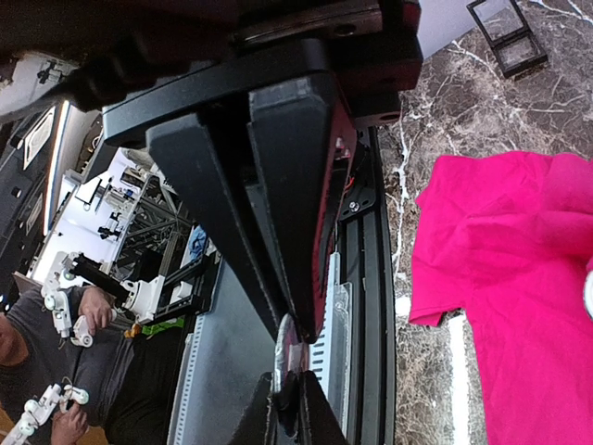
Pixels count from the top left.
**Question:** How far away from the viewer does the surface at x=214, y=159 sit?
Options: 0.076 m | 0.043 m
**Answer:** 0.076 m

**Question:** How far away from the viewer does the surface at x=439, y=387 sit?
Options: 0.170 m | 0.121 m | 0.239 m
**Answer:** 0.239 m

**Question:** How far away from the viewer does the surface at x=277, y=17 sit?
Options: 0.125 m | 0.457 m | 0.065 m | 0.239 m
**Answer:** 0.065 m

**Question:** How far away from the viewer does the surface at x=296, y=254 sit?
Options: 0.173 m | 0.084 m
**Answer:** 0.084 m

**Question:** How far away from the viewer does the surface at x=376, y=372 sit?
Options: 0.138 m | 0.298 m | 0.203 m | 0.438 m
**Answer:** 0.298 m

**Question:** How far away from the viewer does the surface at x=333, y=116 sit?
Options: 0.067 m | 0.137 m | 0.096 m | 0.047 m
**Answer:** 0.067 m

**Question:** Camera distance of the surface at x=384, y=427?
Options: 0.126 m | 0.259 m
**Answer:** 0.259 m

